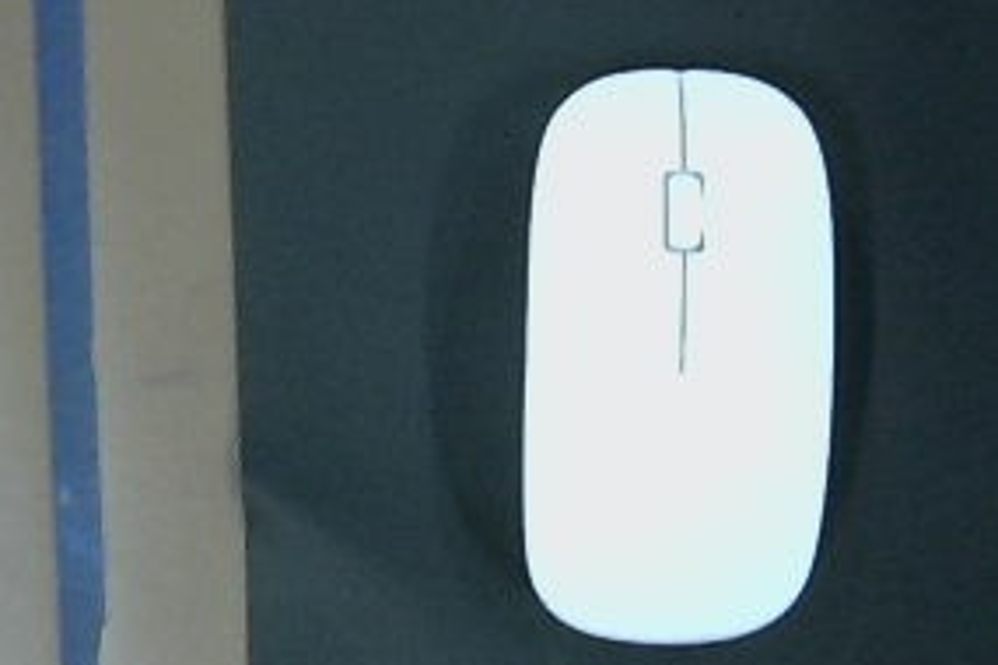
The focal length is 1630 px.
the mouse real width ... 0.058m
the mouse maximum length ... 0.111m
